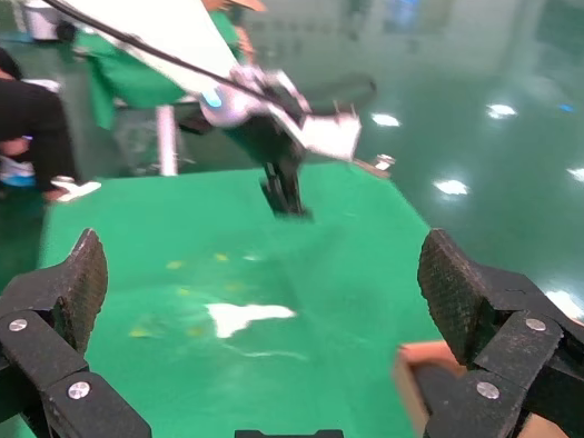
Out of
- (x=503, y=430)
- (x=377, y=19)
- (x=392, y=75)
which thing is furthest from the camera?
(x=377, y=19)

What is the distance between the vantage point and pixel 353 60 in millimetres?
2875

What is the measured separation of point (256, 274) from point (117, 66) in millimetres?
952

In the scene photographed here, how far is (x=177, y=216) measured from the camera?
30.45 inches

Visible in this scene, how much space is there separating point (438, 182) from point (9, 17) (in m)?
2.98

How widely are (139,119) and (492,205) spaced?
4.909 ft

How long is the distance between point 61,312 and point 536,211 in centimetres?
199.2

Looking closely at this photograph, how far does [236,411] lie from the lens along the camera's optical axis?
1.704 ft

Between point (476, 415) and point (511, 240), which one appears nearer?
point (476, 415)

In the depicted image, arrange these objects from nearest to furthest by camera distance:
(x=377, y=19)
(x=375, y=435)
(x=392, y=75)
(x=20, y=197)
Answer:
(x=375, y=435) → (x=20, y=197) → (x=392, y=75) → (x=377, y=19)

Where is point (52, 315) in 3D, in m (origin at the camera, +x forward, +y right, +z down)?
(0.100, -0.052, 0.021)

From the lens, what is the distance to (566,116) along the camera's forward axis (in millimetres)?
2514

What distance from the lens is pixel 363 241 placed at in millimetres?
770

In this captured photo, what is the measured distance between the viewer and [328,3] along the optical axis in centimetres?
374.3

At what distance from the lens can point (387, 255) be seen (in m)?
0.75

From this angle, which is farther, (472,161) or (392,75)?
(392,75)

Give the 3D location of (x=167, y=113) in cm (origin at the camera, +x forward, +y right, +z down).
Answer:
(153.4, -40.6, -34.2)

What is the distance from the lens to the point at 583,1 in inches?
162.68

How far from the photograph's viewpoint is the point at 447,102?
253.2cm

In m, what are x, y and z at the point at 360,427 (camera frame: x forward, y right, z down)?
(0.526, 0.071, 0.220)

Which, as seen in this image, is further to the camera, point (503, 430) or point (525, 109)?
point (525, 109)

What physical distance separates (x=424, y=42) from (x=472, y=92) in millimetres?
730

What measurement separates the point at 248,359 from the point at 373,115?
6.417 ft
